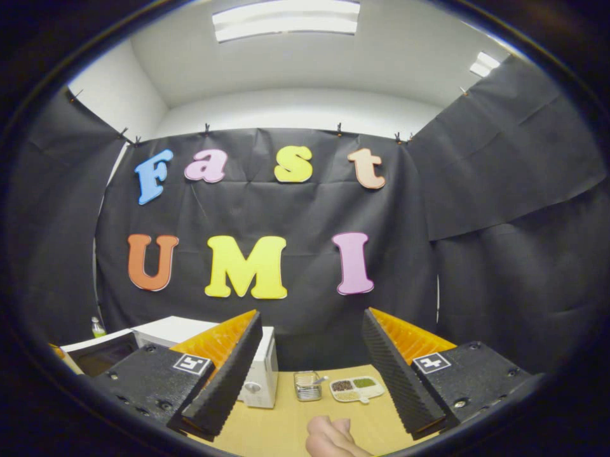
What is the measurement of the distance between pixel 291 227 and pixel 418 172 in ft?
2.813

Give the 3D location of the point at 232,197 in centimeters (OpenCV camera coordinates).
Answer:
(-34.5, -17.2, 93.3)

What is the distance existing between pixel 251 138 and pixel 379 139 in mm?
798

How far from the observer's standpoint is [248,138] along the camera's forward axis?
1.057 metres

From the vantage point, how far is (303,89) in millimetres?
1377

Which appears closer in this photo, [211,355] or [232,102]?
[211,355]

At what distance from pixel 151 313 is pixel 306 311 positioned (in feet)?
2.427

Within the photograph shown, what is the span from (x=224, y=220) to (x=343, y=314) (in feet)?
2.362

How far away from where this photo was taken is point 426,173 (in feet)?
3.312

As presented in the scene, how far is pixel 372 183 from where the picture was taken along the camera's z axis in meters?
1.031

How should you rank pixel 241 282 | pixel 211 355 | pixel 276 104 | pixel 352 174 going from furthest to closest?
pixel 276 104, pixel 352 174, pixel 241 282, pixel 211 355

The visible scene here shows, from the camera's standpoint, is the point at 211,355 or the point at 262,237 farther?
the point at 262,237

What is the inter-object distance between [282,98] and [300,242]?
1.315 metres

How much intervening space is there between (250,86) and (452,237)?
1958 millimetres

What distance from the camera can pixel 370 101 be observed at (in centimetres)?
135.8

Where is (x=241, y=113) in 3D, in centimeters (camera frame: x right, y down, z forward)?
(-44.8, -92.0, 118.5)

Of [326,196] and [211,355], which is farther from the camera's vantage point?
[326,196]

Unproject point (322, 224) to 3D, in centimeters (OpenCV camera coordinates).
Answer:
(8.0, -2.1, 93.7)

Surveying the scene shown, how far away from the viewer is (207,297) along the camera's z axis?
0.771m

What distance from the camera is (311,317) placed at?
80.4 centimetres

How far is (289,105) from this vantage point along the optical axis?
1271 mm

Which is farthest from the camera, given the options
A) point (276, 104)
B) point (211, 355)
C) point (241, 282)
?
point (276, 104)

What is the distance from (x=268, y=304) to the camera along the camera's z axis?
0.807 m
